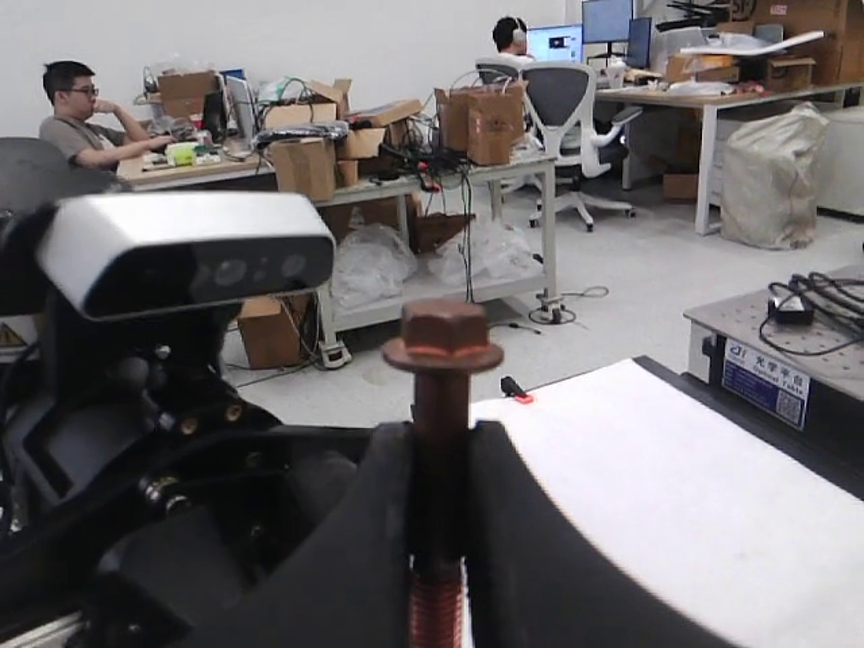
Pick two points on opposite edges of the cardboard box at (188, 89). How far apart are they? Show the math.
Physical size: about 22.0 cm
Edges: (187, 74), (191, 117)
Size in the image = sqrt((191 - 187)^2 + (117 - 74)^2) = 43 px
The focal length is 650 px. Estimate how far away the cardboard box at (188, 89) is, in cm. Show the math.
Distance from the camera = focal length * physical size / size in the image = 650 * 22.0 / 43 = 332.6 cm
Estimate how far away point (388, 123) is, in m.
2.437
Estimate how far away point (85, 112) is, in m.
3.193
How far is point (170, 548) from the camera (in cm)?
14.2
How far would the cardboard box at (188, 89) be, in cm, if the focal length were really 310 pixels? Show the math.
Distance from the camera = focal length * physical size / size in the image = 310 * 22.0 / 43 = 158.6 cm
